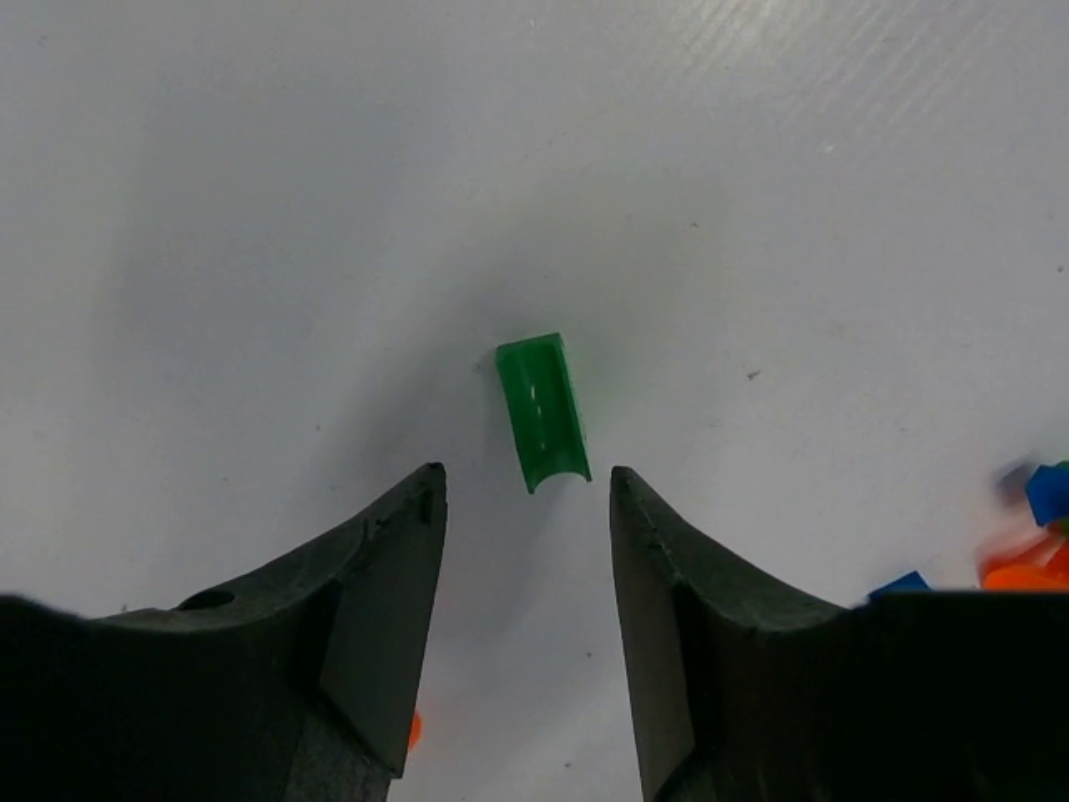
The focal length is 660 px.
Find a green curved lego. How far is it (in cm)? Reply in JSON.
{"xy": [543, 410], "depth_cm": 15.9}
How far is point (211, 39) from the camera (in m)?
0.127
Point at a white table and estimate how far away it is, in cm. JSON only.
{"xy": [251, 201], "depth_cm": 14.2}
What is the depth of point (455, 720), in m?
0.224
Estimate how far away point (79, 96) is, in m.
0.131
